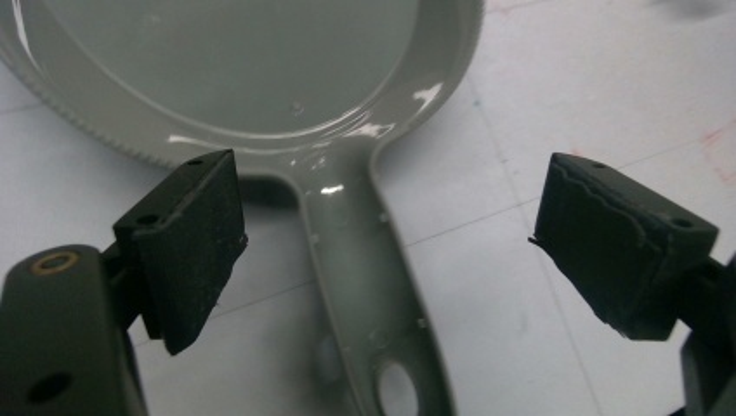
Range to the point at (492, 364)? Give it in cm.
Approximately 15.0 centimeters.
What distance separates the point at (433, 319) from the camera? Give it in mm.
The point at (433, 319) sits about 149 millimeters away.
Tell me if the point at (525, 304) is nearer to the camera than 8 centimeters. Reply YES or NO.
NO.
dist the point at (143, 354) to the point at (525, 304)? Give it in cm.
Straight line: 14.6 centimeters.
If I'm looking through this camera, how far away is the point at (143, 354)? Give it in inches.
5.0 inches or so.
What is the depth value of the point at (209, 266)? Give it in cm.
About 8.0 centimeters from the camera.
